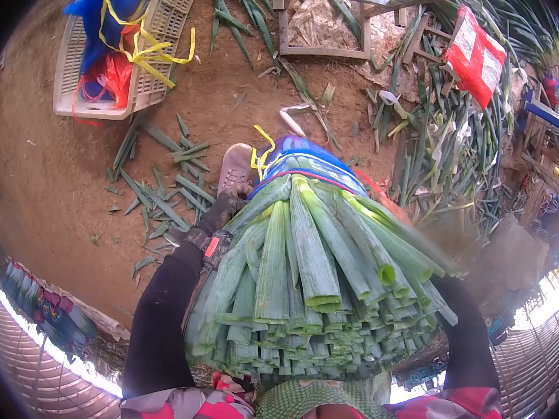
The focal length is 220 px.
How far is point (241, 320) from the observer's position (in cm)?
23.6

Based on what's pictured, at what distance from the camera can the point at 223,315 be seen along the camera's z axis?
228mm

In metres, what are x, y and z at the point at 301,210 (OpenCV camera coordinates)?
(0.028, 0.001, 0.276)

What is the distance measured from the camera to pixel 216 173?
79.4cm

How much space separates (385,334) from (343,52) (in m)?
0.764

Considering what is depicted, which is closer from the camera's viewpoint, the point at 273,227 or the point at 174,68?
the point at 273,227

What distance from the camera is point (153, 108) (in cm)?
62.4

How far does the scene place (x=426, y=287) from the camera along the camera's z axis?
24.4cm

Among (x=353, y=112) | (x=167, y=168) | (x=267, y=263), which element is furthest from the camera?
(x=167, y=168)

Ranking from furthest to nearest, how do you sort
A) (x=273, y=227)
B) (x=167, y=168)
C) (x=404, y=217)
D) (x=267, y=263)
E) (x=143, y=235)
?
(x=143, y=235)
(x=167, y=168)
(x=404, y=217)
(x=273, y=227)
(x=267, y=263)

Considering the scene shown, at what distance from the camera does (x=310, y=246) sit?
21.5 cm

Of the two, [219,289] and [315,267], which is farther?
[219,289]

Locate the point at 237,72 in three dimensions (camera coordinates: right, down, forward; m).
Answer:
(-0.144, -0.447, 0.589)

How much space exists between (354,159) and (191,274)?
0.699 meters

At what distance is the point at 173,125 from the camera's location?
0.671 m

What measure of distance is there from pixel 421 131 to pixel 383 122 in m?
0.194

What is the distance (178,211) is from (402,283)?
901 millimetres

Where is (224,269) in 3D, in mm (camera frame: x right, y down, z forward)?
(-81, 87, 296)

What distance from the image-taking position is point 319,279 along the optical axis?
17.5cm

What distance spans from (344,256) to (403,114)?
0.721m

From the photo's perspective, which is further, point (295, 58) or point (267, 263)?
point (295, 58)

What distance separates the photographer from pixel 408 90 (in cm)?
62.2

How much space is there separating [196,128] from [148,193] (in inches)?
14.32
